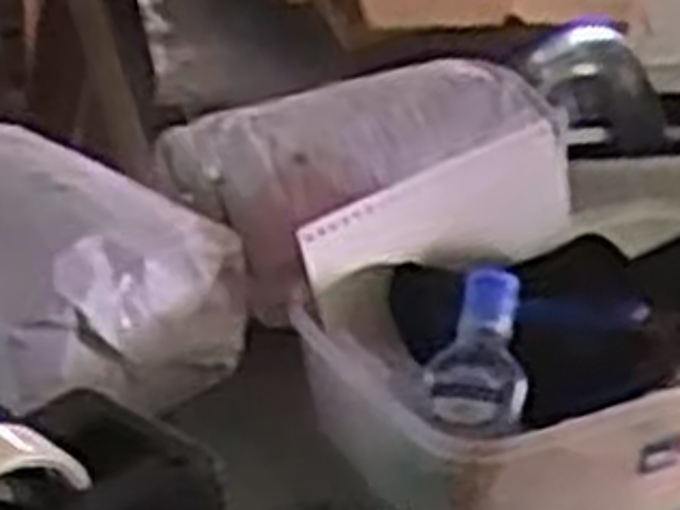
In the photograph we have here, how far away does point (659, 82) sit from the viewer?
1.693m

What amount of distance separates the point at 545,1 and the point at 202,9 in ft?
1.091

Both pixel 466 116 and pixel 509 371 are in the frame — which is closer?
pixel 509 371

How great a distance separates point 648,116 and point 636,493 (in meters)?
1.113

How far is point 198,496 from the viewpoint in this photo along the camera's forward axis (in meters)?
0.545

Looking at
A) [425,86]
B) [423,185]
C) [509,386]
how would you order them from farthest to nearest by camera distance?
1. [425,86]
2. [423,185]
3. [509,386]

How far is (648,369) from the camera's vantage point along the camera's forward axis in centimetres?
69.5

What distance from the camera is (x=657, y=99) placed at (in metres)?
1.712

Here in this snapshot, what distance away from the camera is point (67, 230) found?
0.759m

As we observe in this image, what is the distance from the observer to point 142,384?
2.429 feet

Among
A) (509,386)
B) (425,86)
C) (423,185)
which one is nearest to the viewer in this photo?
(509,386)

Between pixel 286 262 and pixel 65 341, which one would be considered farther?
pixel 286 262

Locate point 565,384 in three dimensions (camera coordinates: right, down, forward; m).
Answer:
(0.097, 0.056, 0.698)

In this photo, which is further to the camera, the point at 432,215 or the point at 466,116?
the point at 466,116

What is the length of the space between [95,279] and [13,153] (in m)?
0.156

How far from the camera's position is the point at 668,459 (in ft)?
2.198

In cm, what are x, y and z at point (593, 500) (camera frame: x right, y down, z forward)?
(10.4, 10.1, 66.1)

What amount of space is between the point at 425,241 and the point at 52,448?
0.282 metres

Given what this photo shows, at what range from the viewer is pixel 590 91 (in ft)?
5.515

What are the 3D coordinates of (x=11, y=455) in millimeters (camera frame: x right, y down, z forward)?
(-106, 65, 520)

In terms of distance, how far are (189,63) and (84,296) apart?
891 mm

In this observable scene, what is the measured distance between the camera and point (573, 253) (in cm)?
78.2

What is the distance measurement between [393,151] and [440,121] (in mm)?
35
